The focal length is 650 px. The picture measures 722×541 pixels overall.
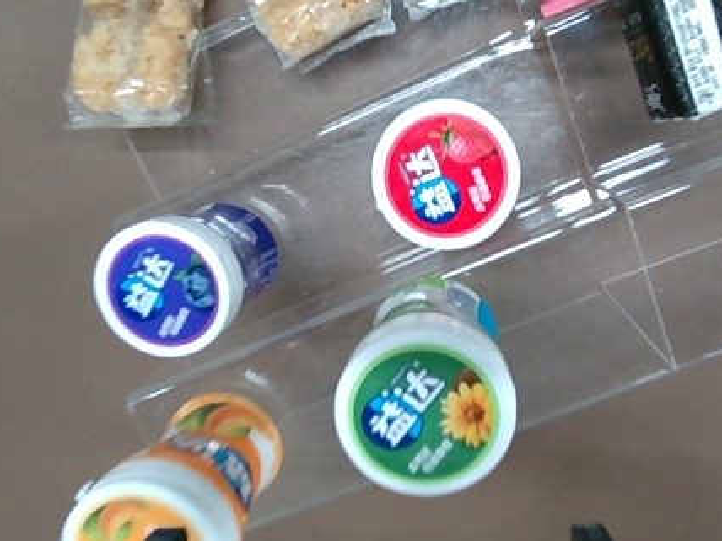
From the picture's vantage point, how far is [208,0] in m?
0.41

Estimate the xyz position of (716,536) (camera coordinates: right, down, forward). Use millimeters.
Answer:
(250, 188, 424)

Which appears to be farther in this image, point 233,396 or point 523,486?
point 523,486

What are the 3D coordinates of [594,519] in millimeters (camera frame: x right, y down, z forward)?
(165, 177, 436)

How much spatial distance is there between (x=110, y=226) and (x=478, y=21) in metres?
0.27

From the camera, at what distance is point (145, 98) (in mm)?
371

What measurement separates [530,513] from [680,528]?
10.7cm

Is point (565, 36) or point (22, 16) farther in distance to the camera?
point (22, 16)

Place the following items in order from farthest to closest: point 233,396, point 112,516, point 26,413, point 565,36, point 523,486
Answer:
point 26,413, point 523,486, point 565,36, point 233,396, point 112,516

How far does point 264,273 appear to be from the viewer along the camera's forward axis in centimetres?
32.4

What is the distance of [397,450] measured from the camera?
19.8 cm

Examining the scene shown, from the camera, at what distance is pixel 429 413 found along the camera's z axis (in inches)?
7.66

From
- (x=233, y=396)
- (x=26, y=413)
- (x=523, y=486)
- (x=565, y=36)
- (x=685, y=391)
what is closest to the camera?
(x=233, y=396)

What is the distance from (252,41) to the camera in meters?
0.41

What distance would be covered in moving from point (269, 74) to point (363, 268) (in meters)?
0.13

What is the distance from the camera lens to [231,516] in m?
0.22

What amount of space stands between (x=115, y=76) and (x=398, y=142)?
0.675 ft

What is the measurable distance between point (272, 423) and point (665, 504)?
0.30m

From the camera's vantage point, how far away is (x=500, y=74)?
386 millimetres

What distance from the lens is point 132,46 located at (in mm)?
372

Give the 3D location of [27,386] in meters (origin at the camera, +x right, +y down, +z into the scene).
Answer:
(-0.234, 0.083, 0.479)

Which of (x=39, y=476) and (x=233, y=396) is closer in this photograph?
(x=233, y=396)
